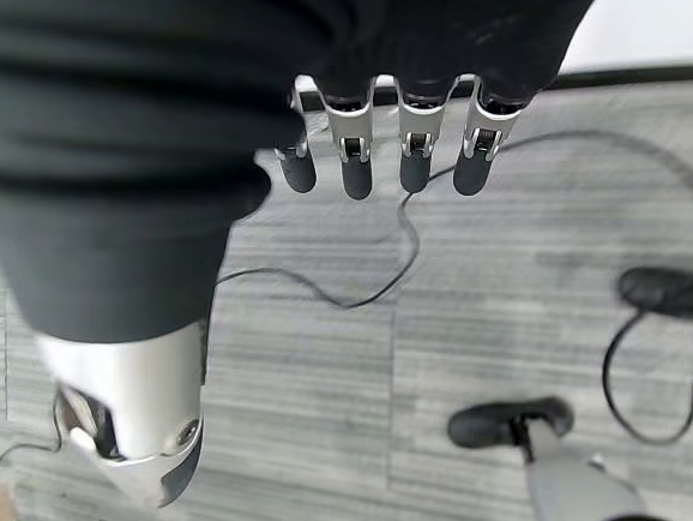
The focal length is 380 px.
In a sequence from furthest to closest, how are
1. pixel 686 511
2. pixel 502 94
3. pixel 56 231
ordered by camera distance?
pixel 686 511, pixel 502 94, pixel 56 231

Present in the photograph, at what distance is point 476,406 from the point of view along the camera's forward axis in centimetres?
60.4

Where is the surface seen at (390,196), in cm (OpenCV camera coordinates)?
(7.5, -11.1, 66.5)

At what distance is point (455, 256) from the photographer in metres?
0.627

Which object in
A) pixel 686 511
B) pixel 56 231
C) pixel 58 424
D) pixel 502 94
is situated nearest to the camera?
pixel 56 231

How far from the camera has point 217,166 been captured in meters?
0.061

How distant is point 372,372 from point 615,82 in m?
0.582

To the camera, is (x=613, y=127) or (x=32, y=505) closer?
(x=613, y=127)

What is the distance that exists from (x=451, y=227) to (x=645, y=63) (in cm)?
33.2

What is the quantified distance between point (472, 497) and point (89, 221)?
27.84 inches

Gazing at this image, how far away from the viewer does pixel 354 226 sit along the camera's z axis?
68.1 centimetres

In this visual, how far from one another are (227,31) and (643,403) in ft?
2.293

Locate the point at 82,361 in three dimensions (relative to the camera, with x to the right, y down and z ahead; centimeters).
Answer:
(-4.9, 1.9, 6.9)

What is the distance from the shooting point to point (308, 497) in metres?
0.680

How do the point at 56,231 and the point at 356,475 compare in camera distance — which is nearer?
the point at 56,231

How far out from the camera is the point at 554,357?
0.577 metres

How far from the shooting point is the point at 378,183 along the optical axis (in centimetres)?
67.3

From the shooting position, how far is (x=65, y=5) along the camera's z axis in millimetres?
40

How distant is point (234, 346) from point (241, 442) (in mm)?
186

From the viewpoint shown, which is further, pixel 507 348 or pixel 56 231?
pixel 507 348

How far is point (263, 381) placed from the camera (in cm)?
71.9

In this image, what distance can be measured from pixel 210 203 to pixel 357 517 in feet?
2.459

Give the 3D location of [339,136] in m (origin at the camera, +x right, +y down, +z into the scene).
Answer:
(-0.003, -0.048, 0.150)
